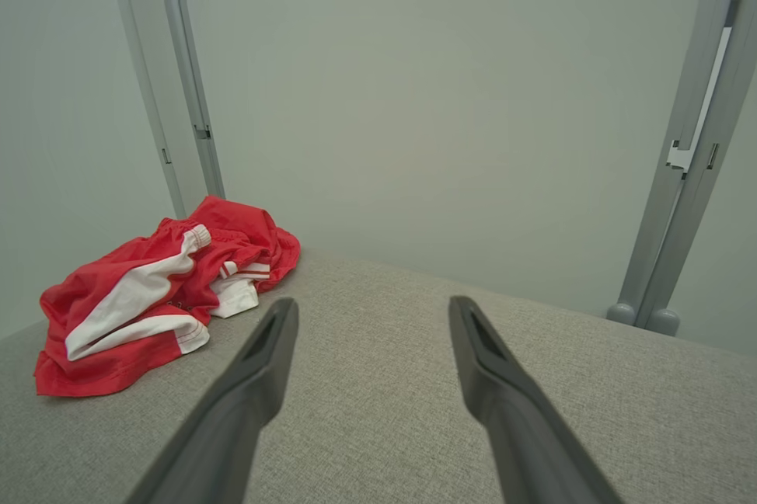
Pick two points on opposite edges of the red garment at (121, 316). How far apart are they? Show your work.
Real span ~ 28.6 cm
Edge pixels: (36, 366), (278, 227)
Apparent span = sqrt((278 - 36)**2 + (366 - 227)**2) = 279 px
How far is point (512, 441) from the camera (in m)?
0.070
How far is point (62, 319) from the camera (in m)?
0.327
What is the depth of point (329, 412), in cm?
26.2
